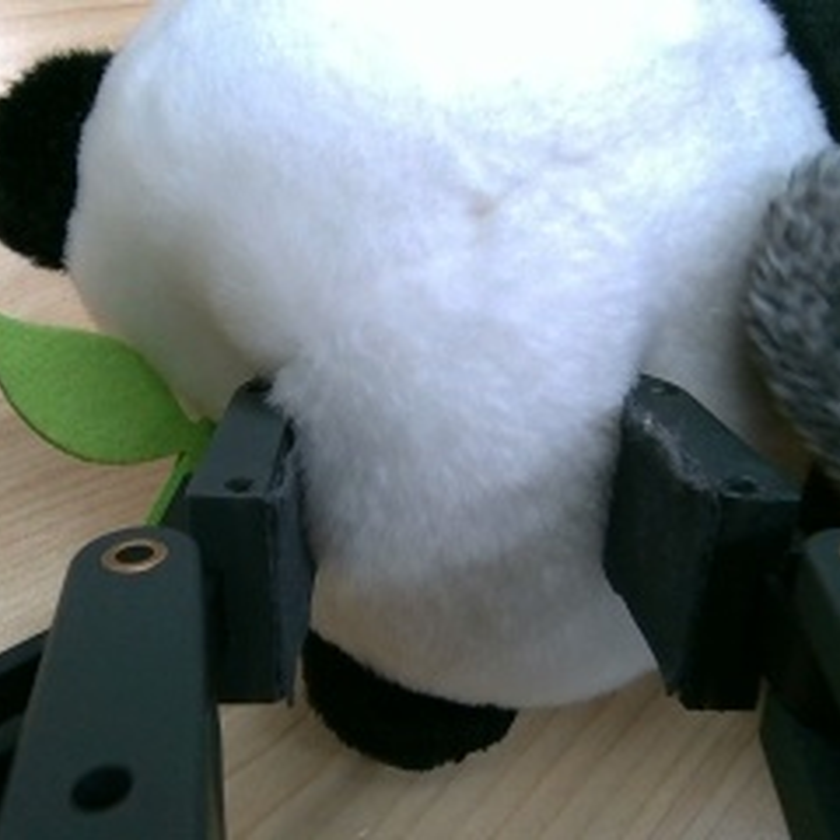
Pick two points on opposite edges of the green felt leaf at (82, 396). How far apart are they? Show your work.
Physical size ≈ 2.1 cm
Edges: (67, 452), (99, 334)
Apparent size = √((99 − 67)² + (452 − 334)²) = 122 px
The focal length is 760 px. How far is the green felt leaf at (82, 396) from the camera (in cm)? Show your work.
Distance = focal length × physical size ÷ apparent size = 760 × 2.1 ÷ 122 = 13.1 cm
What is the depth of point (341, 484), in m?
0.093
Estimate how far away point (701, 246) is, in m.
0.093
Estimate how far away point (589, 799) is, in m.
0.146
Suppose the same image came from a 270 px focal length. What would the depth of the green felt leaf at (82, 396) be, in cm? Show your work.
Distance = focal length × physical size ÷ apparent size = 270 × 2.1 ÷ 122 = 4.6 cm
